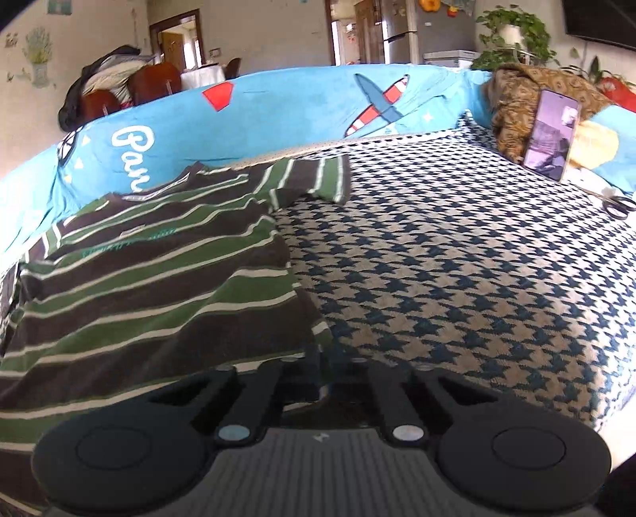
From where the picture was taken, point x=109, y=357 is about 18.1 cm away.
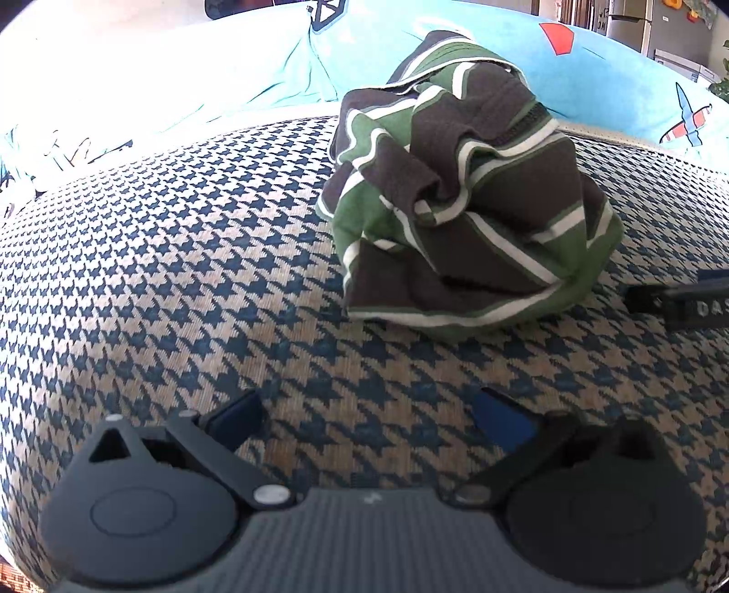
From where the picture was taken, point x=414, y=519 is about 5.7 cm away.
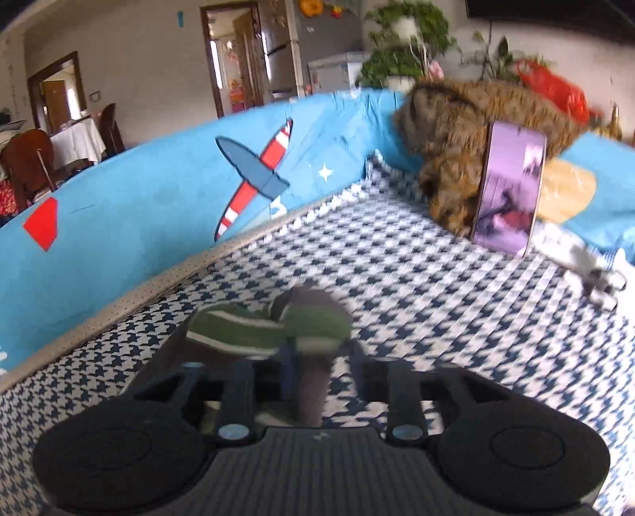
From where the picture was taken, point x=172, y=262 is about 36.6 cm away.
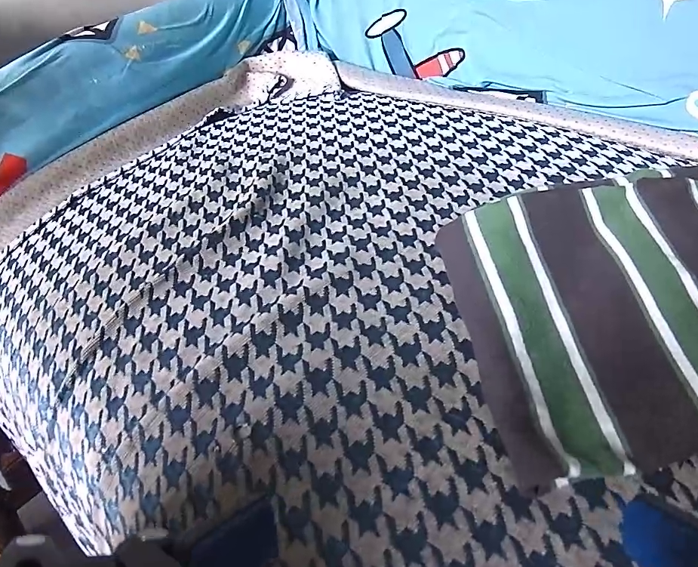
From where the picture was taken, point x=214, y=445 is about 28.5 cm away.
